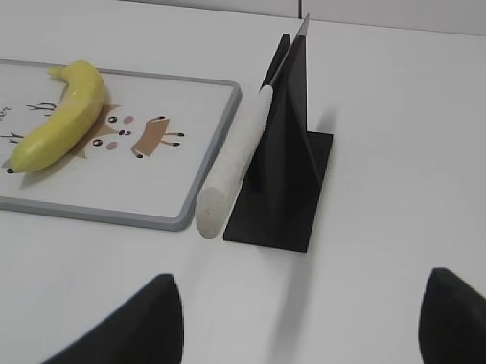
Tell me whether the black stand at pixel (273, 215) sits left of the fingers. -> Yes
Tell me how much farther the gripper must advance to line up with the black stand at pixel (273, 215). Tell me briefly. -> The black stand at pixel (273, 215): 10.3 inches.
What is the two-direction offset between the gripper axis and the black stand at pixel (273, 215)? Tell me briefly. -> You'd move 0.8 inches to the left and 3.6 inches down.
